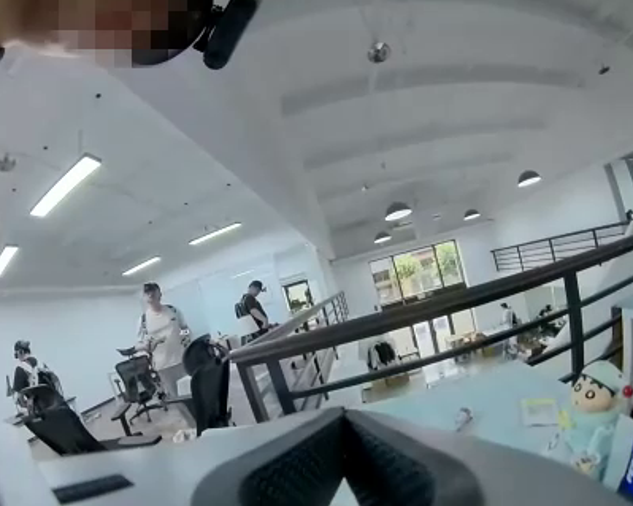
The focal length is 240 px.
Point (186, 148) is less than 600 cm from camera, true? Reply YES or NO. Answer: YES
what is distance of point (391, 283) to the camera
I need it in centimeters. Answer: The camera sees point (391, 283) at a depth of 654.5 cm.
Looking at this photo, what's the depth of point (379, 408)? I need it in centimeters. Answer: The distance between the lens and point (379, 408) is 65.1 cm.
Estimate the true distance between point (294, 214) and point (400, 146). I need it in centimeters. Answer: The vector from point (294, 214) to point (400, 146) has a length of 289.1 cm.
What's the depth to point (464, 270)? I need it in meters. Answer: The camera sees point (464, 270) at a depth of 6.224 m.
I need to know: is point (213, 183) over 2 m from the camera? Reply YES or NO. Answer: YES
